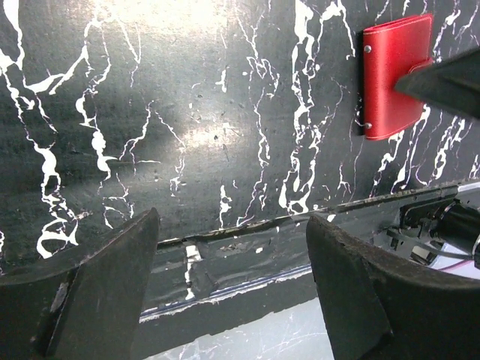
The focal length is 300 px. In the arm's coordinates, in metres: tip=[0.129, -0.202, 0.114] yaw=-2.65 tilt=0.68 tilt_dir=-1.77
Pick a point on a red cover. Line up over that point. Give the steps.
Red cover: at (397, 45)
Going straight down, the gripper lands at: (175, 165)
Gap right in the image: about 0.204 m
Gap up in the image: about 0.093 m
Image right, in the arm's axes = (cos(yaw), sin(yaw)) = (cos(-2.65), sin(-2.65)) = (-0.882, -0.472)
Image up, in the arm's axes = (-sin(yaw), cos(yaw)) = (0.472, -0.882)
Move = gap right * image right + gap up * image up = 0.204 * (-0.882, -0.472) + 0.093 * (0.472, -0.882) = (-0.136, -0.178) m
Target = tip + move = (0.129, -0.202) + (-0.136, -0.178) = (-0.007, -0.380) m
Distance to move = sqrt((-0.136)^2 + (-0.178)^2) = 0.224 m
Lined up to begin with (within 0.02 m)? 0.224 >= 0.02, so no
